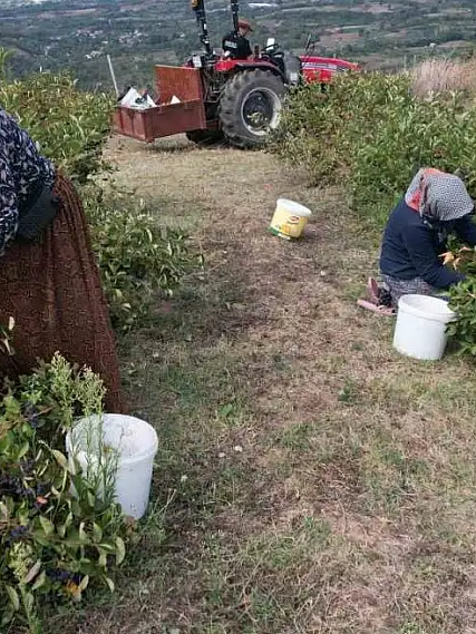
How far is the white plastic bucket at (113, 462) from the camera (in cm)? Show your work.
Endpoints: (126, 414), (126, 517)
Physical size ≈ 32.0 cm
Size in pixels = 517 - 414 = 103 px
Focal length ≈ 730 px
Depth = focal length × physical size / size in pixels = 730 × 32.0 / 103 = 226.8 cm
